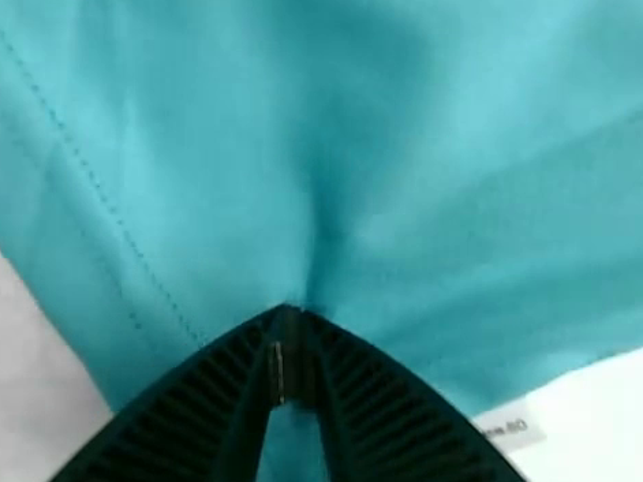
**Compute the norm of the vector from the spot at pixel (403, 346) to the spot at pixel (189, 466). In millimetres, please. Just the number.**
60

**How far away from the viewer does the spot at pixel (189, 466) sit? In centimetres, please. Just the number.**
8.5

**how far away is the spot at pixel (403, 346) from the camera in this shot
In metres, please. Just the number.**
0.132

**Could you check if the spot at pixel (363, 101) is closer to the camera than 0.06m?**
No

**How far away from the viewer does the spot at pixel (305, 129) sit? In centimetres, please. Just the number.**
12.2

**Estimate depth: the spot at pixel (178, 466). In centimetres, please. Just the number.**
8.5

